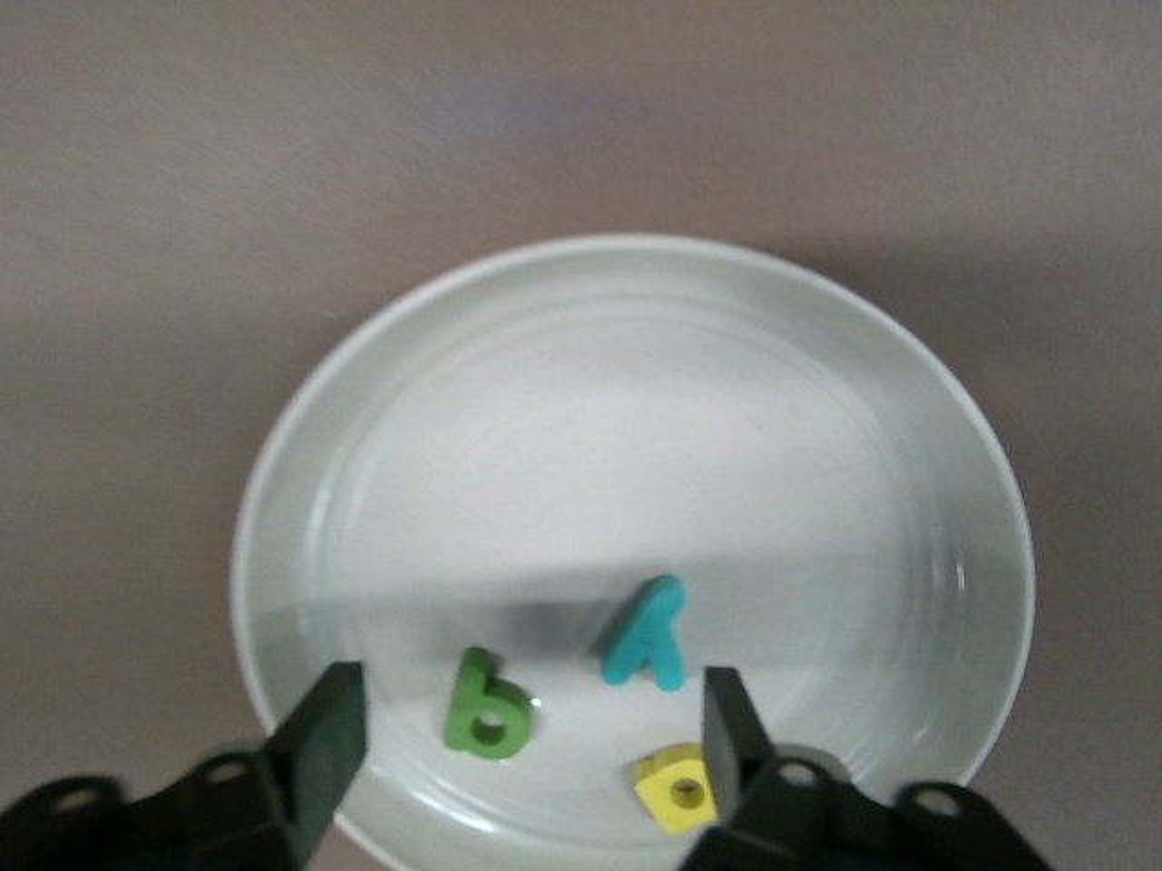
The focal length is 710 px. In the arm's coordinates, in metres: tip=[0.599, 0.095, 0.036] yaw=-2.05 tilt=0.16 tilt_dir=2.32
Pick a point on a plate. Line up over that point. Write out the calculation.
Plate: at (574, 421)
Spot straight below the gripper: (552, 617)
Offset right in the picture ≈ 0.007 m
Offset up in the picture ≈ 0.058 m
Picture right, in the arm's axes = (cos(yaw), sin(yaw)) = (cos(-2.05), sin(-2.05)) = (-0.461, -0.887)
Picture up, in the arm's axes = (-sin(yaw), cos(yaw)) = (0.887, -0.461)
Move = offset right × picture right + offset up × picture up = 0.007 × (-0.461, -0.887) + 0.058 × (0.887, -0.461) = (0.048, -0.033) m
Target = tip + move = (0.599, 0.095) + (0.048, -0.033) = (0.647, 0.062) m
Distance to move = √(0.048² + (-0.033)²) = 0.058 m
Already lined up (within 0.02 m)? 0.058 ≥ 0.02, so no
